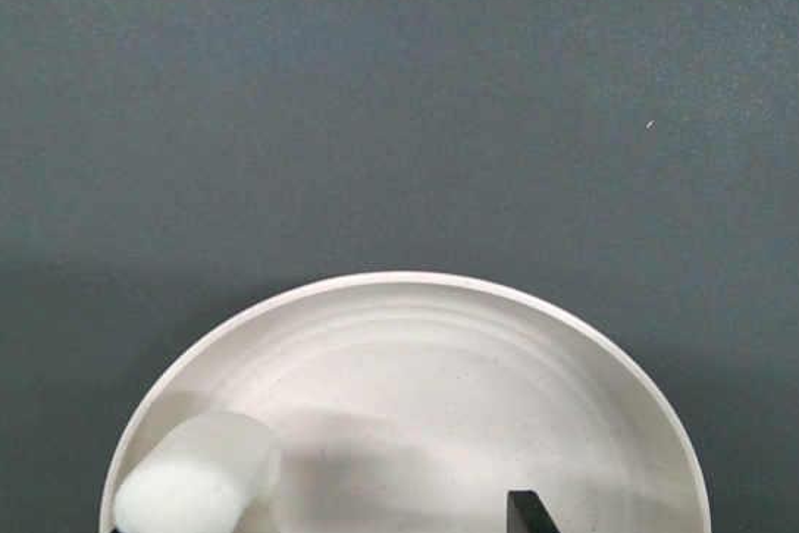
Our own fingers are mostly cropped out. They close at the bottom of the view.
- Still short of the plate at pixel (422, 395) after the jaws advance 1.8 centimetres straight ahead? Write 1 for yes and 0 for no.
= 1
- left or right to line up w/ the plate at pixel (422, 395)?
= right
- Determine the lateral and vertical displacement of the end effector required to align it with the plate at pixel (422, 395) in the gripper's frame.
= right by 2.5 centimetres, up by 3.1 centimetres
